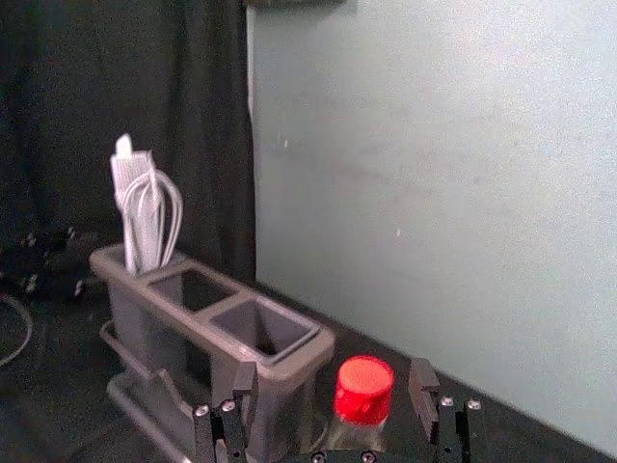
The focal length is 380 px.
the spot at x=407, y=376 vs the spot at x=254, y=325 closest ... the spot at x=254, y=325
the spot at x=293, y=174 vs the spot at x=569, y=397 closest ... the spot at x=569, y=397
the spot at x=337, y=189 vs the spot at x=470, y=280 closest ... the spot at x=470, y=280
the spot at x=407, y=376 / the spot at x=569, y=397 distance ... 40.3 centimetres
the spot at x=314, y=125 depth value ... 84.2 centimetres
range the spot at x=337, y=189 to the spot at x=470, y=280 ... 33.2 centimetres
